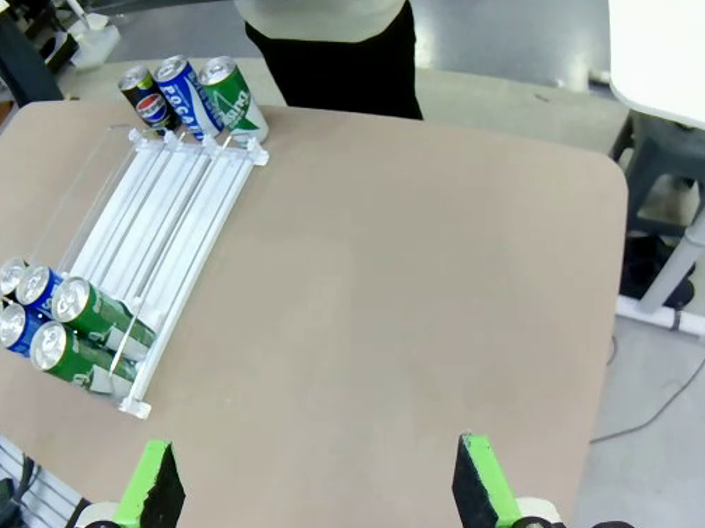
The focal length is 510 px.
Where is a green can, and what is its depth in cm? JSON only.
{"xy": [223, 83], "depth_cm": 58.5}
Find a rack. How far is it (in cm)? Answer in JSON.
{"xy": [146, 237], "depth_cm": 66.1}
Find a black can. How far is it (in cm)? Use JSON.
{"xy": [139, 87], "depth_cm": 65.4}
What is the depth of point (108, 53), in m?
2.58
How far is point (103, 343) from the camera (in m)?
0.51
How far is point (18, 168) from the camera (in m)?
0.85
